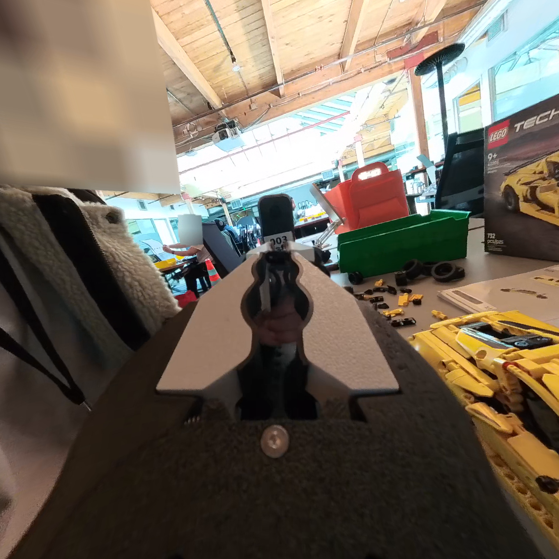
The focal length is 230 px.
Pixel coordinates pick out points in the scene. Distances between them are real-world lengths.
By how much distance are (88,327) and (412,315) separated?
0.432 meters

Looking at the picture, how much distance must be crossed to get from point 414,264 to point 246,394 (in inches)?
17.32

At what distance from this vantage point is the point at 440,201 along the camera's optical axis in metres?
1.552

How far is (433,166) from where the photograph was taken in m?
3.171

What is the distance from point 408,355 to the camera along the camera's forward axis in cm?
7.2

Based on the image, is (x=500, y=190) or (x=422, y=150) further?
(x=422, y=150)

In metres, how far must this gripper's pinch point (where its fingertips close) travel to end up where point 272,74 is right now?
5.573

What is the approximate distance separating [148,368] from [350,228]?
3.790ft

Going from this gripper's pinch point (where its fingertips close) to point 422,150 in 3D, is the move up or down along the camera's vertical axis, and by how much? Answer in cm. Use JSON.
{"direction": "up", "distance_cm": 257.5}

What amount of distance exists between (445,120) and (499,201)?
8.876 ft

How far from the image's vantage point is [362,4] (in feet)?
10.014

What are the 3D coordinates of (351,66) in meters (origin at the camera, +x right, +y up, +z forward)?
(1.355, 4.021, 4.428)

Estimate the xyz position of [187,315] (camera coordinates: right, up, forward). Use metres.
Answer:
(-0.035, -0.013, 0.088)

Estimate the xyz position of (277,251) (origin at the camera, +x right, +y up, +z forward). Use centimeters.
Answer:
(-0.1, 1.9, 16.1)

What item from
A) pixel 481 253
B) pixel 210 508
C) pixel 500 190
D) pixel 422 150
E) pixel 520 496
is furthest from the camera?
pixel 422 150

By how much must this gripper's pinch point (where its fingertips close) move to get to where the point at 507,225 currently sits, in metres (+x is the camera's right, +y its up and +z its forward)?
(0.454, 0.092, 0.313)

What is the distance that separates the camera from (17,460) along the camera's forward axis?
17.6 cm

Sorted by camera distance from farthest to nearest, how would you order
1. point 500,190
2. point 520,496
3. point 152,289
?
point 500,190
point 152,289
point 520,496

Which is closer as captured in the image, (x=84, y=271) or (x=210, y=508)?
(x=210, y=508)

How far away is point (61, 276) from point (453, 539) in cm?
31.3

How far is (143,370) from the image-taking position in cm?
6.8

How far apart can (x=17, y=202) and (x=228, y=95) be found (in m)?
5.547

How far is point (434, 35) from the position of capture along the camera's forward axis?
423.3 cm

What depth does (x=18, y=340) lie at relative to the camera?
0.660ft

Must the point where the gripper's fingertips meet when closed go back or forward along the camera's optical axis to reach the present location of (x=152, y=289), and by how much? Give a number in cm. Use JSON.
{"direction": "forward", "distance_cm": 12.9}

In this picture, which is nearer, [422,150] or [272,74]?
[272,74]

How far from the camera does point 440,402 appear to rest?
6.0 centimetres
